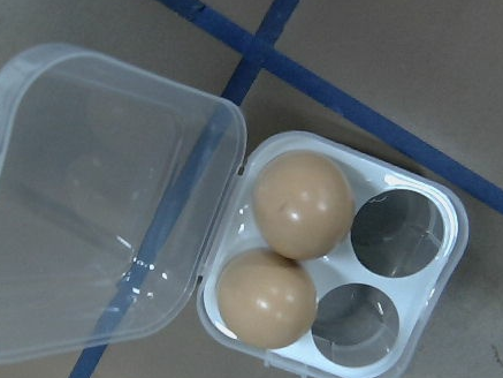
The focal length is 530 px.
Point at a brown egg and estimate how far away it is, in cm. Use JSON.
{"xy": [266, 294], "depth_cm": 21.3}
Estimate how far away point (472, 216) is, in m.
0.263
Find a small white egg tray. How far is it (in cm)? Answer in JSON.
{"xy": [414, 294], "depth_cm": 24.1}
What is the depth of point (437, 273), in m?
0.238
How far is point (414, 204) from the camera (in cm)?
25.3
